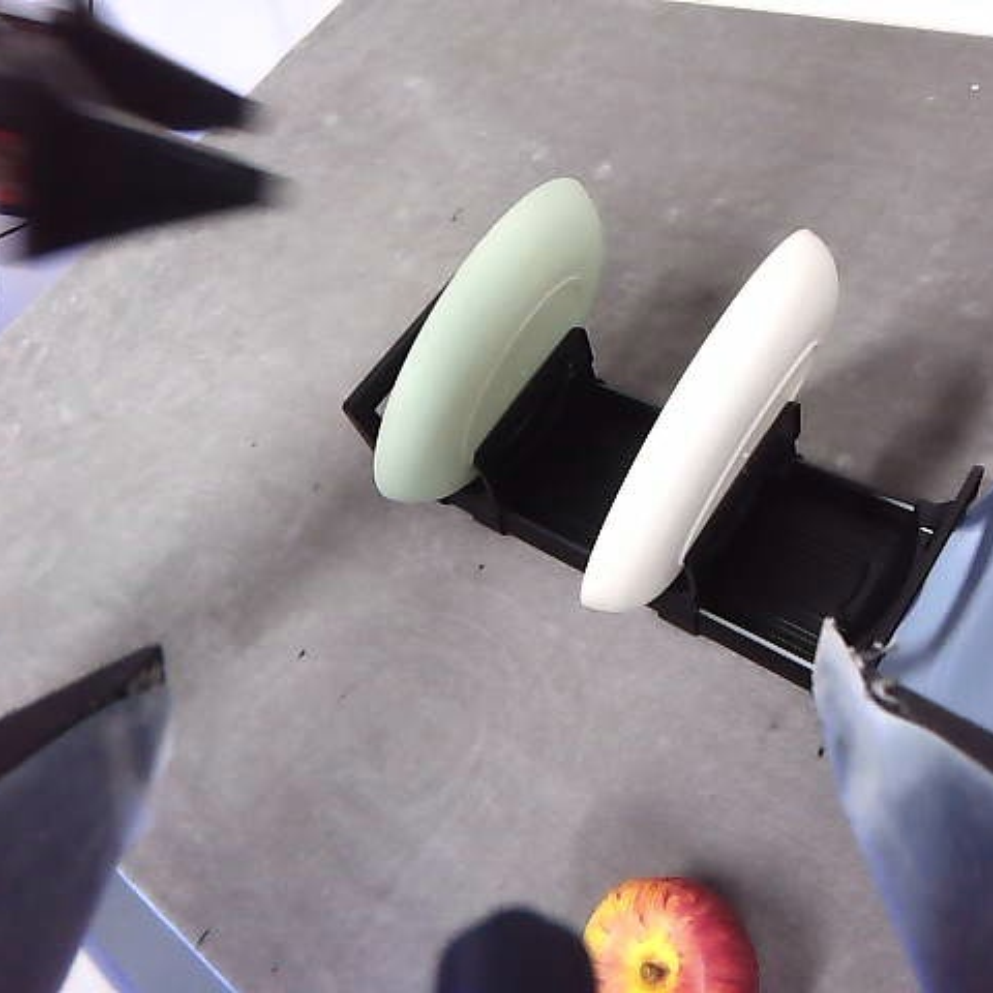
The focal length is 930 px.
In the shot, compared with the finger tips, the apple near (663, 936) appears lower.
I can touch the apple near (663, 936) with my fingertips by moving 2.5in right, 8.8in down and 6.6in forward.
